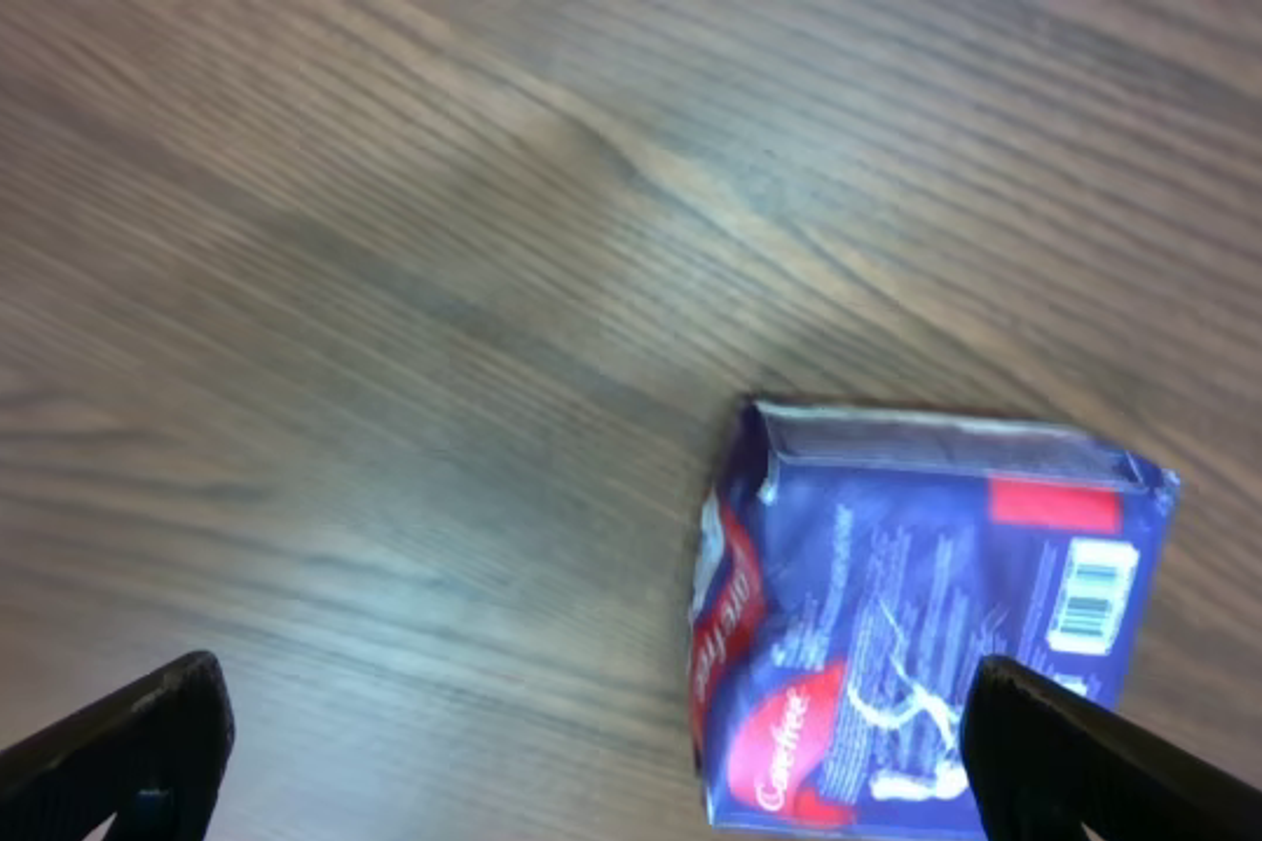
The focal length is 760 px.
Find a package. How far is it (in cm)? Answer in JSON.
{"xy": [930, 539], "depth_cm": 20.7}
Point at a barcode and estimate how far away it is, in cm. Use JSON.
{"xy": [1101, 561], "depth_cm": 20.8}
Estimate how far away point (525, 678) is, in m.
0.285
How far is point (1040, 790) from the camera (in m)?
0.079
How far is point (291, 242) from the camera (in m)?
0.248
